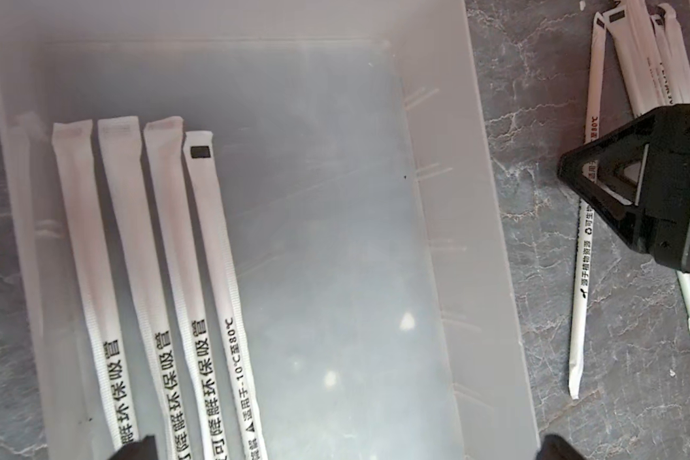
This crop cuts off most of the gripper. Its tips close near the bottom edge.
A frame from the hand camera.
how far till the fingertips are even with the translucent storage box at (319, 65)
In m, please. 0.167
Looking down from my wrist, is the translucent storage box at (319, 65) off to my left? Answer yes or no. yes
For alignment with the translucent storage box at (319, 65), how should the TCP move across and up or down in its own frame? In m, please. left by 0.012 and up by 0.049
